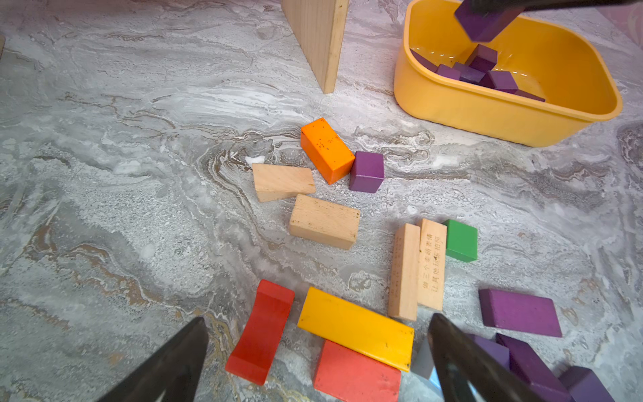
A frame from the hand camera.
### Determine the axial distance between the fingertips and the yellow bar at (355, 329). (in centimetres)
5.2 centimetres

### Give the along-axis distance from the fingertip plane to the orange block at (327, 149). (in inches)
6.5 inches

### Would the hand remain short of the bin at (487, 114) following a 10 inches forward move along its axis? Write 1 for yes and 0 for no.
0

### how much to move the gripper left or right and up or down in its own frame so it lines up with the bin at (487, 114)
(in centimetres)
Right 19.4 centimetres, up 5.1 centimetres

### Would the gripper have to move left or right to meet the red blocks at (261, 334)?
Left

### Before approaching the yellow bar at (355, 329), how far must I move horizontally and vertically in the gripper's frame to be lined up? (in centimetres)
Right 2.9 centimetres, down 7.9 centimetres

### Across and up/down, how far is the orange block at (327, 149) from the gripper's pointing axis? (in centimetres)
Right 0.9 centimetres, up 2.5 centimetres

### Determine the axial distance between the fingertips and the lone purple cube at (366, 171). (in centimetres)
14.7 centimetres

